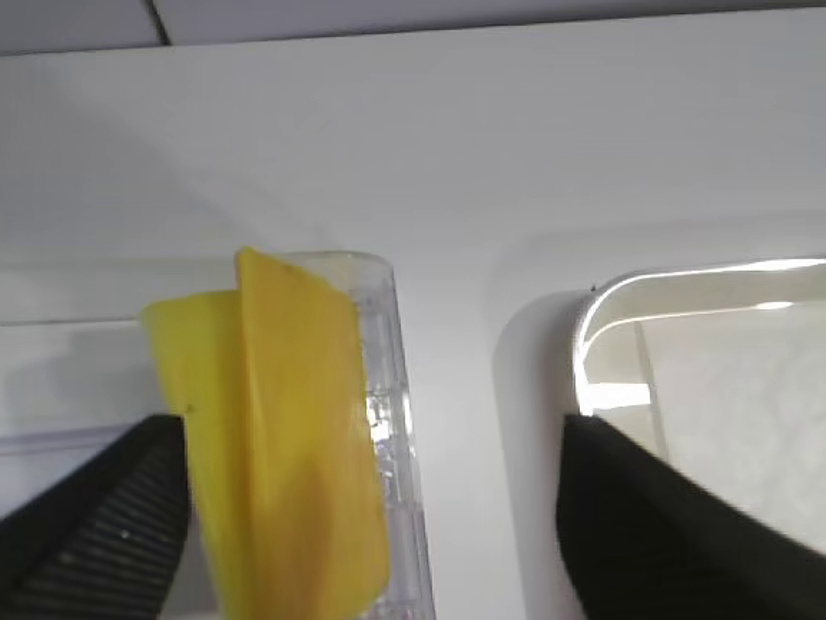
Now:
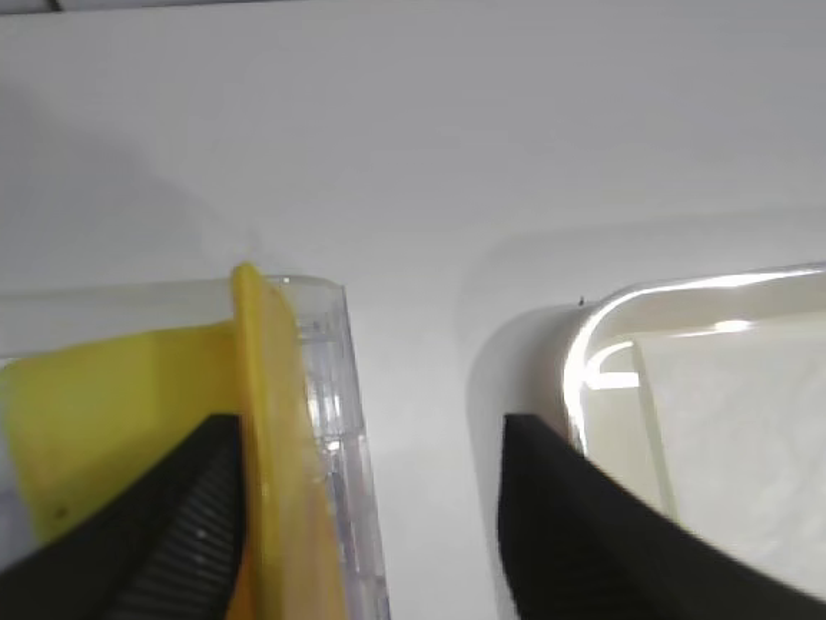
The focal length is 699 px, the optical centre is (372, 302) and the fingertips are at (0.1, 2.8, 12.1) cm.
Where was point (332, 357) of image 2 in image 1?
[381, 327]
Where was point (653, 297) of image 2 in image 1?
[649, 282]
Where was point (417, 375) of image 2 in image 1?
[451, 346]
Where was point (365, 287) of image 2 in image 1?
[410, 268]
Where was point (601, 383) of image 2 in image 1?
[605, 355]
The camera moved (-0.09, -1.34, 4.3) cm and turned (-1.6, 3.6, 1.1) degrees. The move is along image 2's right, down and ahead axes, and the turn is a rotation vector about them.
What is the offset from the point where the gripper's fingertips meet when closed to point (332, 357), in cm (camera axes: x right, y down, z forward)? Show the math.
Match in image 1: (381, 327)
Lens distortion: small
With the camera's turn undone = (381, 327) rotated by (1.6, -3.6, -1.1) degrees = (337, 308)
Disparity in y = 308 - 357 = -49 px
Pixels from centre = 308 - 302 = 6 px
Depth = (focal length · move down - pixels from centre · move ahead) / disparity = (699 · (-1.34) - 6 · 4.3) / (-49) = (-936.66 - 25.8) / (-49) = -962.46 / (-49) = 19.6 cm
Right of the camera = (x - centre x) · depth / focal length = (332 - 372) · 19.6 / 699 = -1.1 cm
Down from the camera = (y - centre y) · depth / focal length = (357 - 302) · 19.6 / 699 = 1.5 cm
Offset = (right, down, depth) - fingertips = (-1.1, 1.5, 19.6) - (0.1, 2.8, 12.1) = (-1.2, -1.3, 7.5) cm
Between the fingers? no
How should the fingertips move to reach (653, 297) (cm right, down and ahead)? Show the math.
Match in image 1: (649, 282)
Lens distortion: small
With the camera's turn undone = (649, 282) rotated by (1.6, -3.6, -1.1) degrees = (599, 258)
Disparity in x = 599 - 653 = -54 px
Pixels from centre = 599 - 372 = 227 px
Depth = (focal length · move right - pixels from centre · move ahead) / disparity = (699 · (-0.09) - 227 · 4.3) / (-54) = (-62.91 - 976.1) / (-54) = -1039.01 / (-54) = 19.2 cm
Right of the camera = (x - centre x) · depth / focal length = (653 - 372) · 19.2 / 699 = 7.7 cm
Down from the camera = (y - centre y) · depth / focal length = (297 - 302) · 19.2 / 699 = -0.1 cm
Offset = (right, down, depth) - fingertips = (7.7, -0.1, 19.2) - (0.1, 2.8, 12.1) = (7.6, -2.9, 7.1) cm
Between the fingers? no
